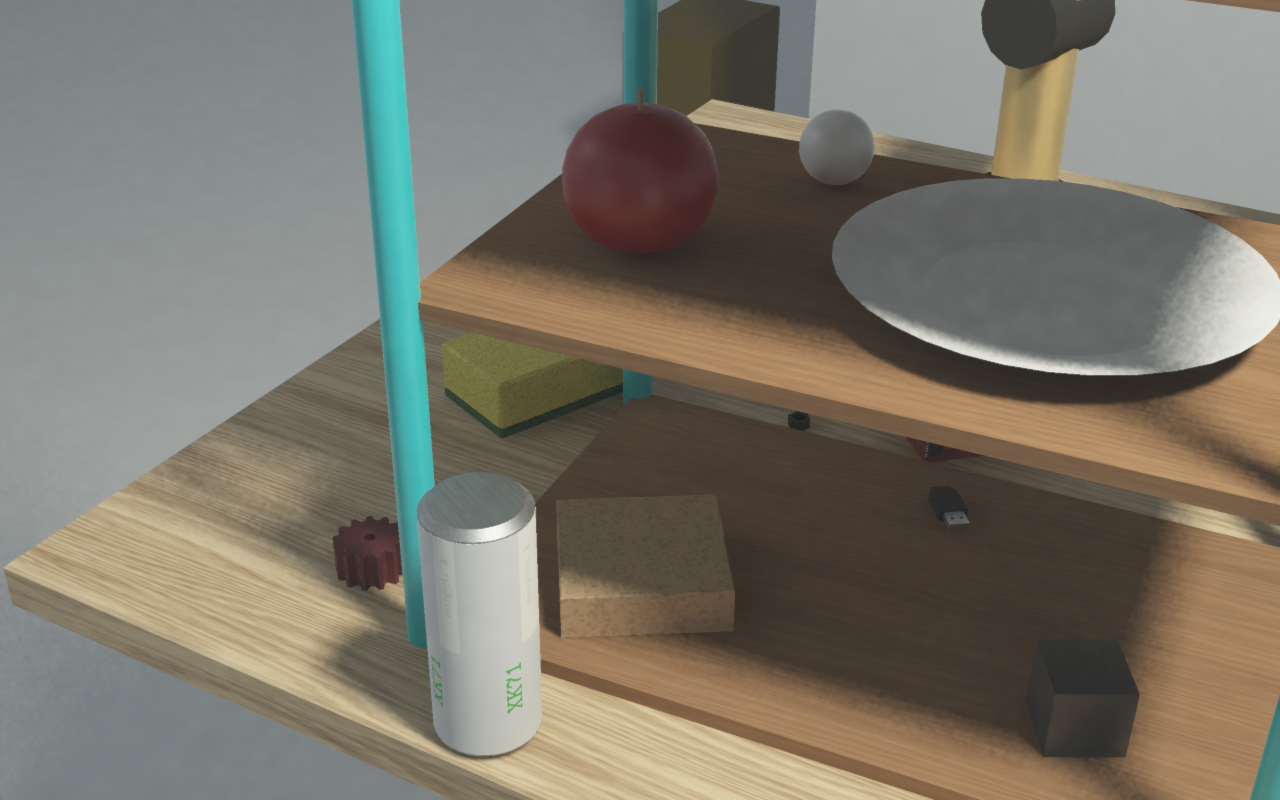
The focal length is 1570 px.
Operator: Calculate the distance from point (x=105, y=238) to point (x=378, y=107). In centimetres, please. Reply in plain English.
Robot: It comes to 283.8 centimeters.
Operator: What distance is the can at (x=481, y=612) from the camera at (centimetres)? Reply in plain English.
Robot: Its depth is about 70.3 centimeters.
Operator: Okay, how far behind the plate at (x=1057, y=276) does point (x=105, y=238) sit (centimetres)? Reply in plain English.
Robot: Something like 256.8 centimeters.
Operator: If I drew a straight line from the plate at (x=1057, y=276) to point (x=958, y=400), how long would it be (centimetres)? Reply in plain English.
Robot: Just about 12.6 centimeters.
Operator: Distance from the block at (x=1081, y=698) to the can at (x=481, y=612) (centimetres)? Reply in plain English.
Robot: Just about 27.9 centimeters.
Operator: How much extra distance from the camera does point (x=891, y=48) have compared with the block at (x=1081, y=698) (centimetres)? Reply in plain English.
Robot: It's 150.8 centimeters farther away.
